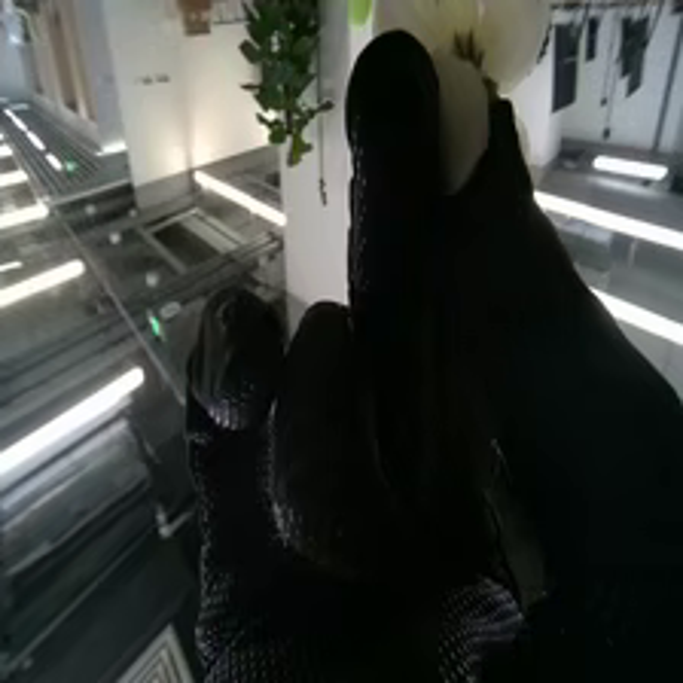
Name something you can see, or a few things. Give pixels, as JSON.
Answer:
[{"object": "pale white flower", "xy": [461, 114]}]

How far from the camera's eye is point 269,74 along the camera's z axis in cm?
277.6
